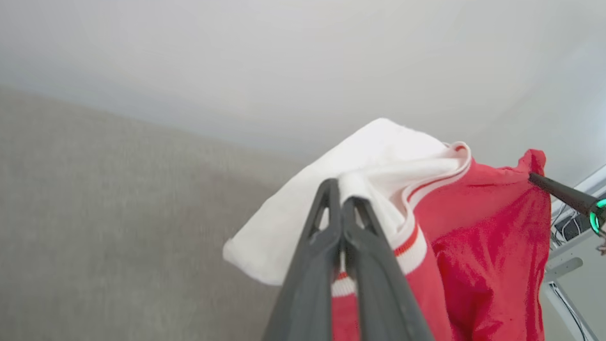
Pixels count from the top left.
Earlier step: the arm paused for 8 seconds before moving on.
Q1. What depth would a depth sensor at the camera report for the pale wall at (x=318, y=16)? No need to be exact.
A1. 0.41 m.

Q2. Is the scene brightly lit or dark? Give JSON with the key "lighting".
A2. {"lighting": "bright"}

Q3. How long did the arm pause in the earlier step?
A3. 8 seconds

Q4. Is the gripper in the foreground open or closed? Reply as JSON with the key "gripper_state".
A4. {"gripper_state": "closed"}

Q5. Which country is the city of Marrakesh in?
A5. Marrakesh is in Morocco.

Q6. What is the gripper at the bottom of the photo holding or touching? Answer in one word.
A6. Cloth

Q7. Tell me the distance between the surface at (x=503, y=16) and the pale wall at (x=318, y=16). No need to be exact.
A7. 0.32 m.

